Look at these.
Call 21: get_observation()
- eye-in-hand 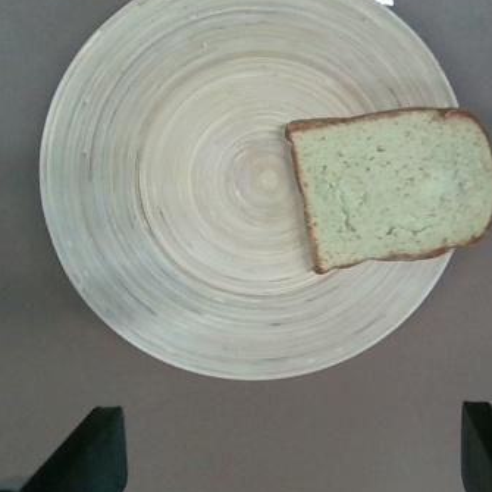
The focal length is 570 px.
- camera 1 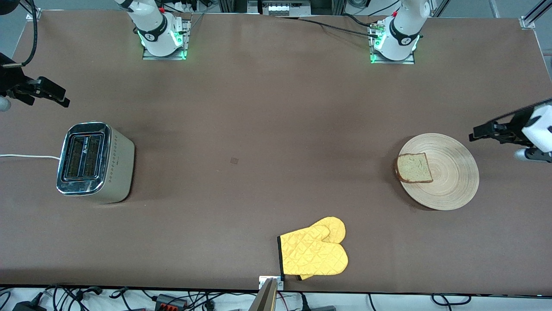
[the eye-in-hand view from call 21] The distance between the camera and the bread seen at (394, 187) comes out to 41.0 cm.
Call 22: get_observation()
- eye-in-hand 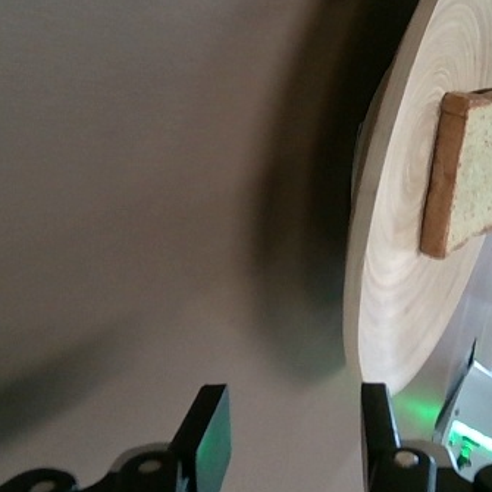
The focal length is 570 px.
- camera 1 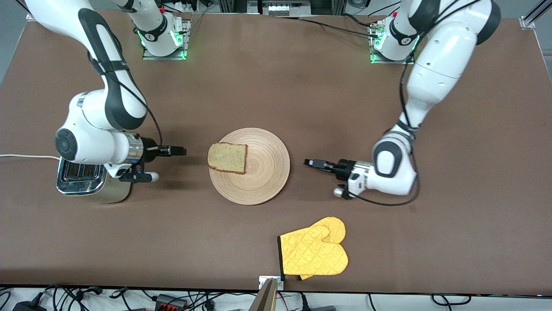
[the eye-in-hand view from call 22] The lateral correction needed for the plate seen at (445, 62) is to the right.
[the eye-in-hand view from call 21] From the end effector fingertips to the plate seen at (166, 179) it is 29.0 cm.
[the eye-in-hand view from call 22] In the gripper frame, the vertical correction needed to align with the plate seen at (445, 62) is 12.0 cm up.
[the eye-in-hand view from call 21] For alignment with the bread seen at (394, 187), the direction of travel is right.
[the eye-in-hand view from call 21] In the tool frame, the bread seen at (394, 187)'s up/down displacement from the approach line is 5.0 cm up.
